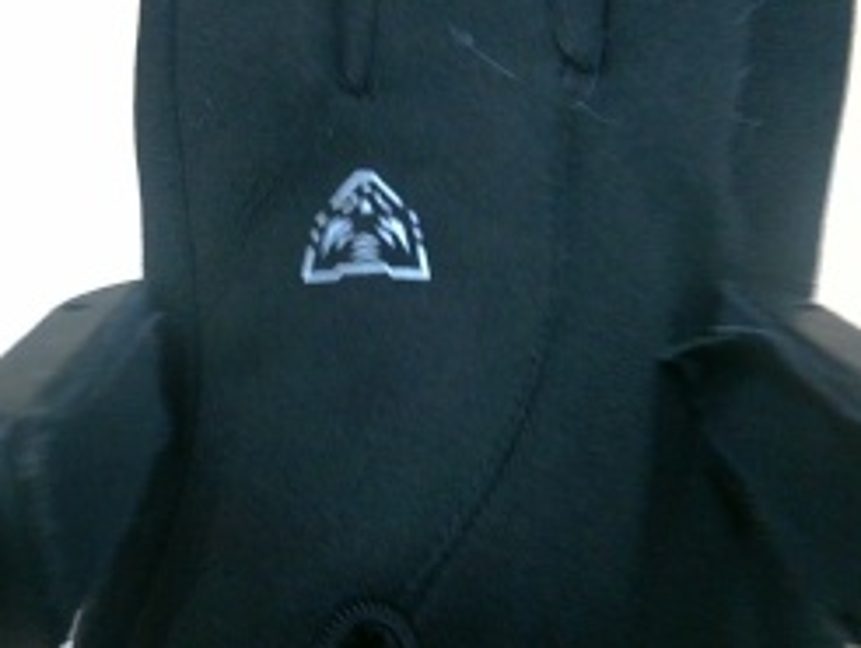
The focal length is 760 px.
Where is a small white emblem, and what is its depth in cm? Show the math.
Location: (365, 243)
Edge pixels: (361, 169), (365, 274)
Apparent size = sqrt((365 - 361)**2 + (274 - 169)**2) = 105 px
Physical size ~ 1.5 cm
Distance from the camera = focal length * physical size / apparent size = 760 * 1.5 / 105 = 10.9 cm
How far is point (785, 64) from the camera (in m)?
0.113
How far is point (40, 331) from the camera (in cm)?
9.0
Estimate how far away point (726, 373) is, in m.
0.098
